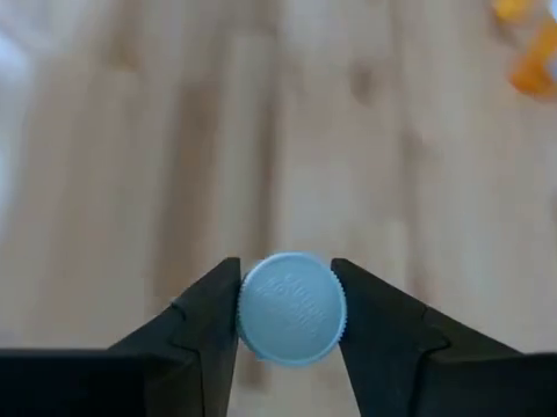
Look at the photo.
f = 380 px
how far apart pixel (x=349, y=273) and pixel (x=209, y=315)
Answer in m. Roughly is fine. 0.04 m
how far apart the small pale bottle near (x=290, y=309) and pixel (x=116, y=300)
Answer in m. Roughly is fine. 0.21 m
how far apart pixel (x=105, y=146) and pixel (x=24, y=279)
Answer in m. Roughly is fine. 0.12 m
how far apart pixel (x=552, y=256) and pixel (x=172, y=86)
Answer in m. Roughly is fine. 0.31 m
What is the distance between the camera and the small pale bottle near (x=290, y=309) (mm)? 88 mm
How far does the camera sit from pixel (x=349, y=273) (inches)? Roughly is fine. 4 in
